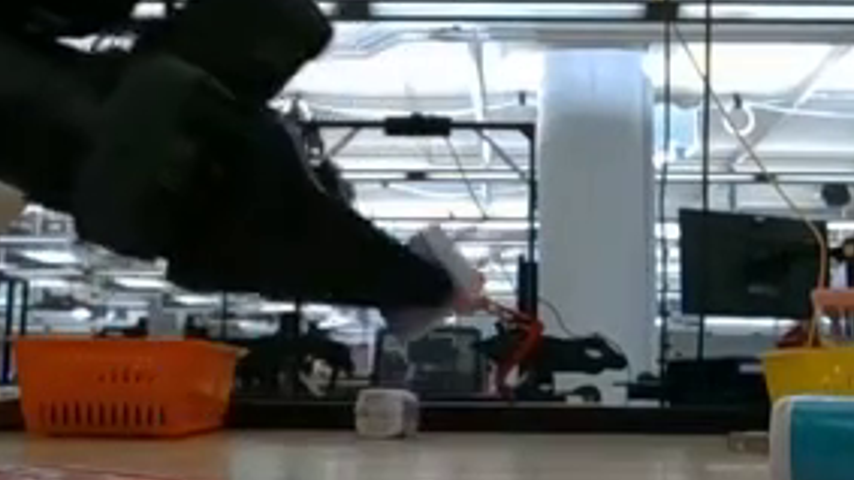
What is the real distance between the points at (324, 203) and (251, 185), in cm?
2.4
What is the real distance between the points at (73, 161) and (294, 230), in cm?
7.8
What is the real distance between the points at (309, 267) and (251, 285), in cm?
1.9
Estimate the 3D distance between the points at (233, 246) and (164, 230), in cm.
3.5
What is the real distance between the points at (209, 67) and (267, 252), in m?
0.069
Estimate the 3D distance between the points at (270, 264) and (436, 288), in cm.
5.5
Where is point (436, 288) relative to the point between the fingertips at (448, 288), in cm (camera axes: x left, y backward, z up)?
0.3, 1.8, 0.0
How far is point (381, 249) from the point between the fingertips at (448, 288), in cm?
3.3
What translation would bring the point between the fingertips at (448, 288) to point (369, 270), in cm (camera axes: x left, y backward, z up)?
2.5, 2.2, 0.6
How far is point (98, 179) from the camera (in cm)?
26.4
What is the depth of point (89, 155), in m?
0.265
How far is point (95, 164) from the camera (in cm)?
26.4
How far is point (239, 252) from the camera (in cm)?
31.8
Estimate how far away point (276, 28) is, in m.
0.346
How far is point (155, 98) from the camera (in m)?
0.265
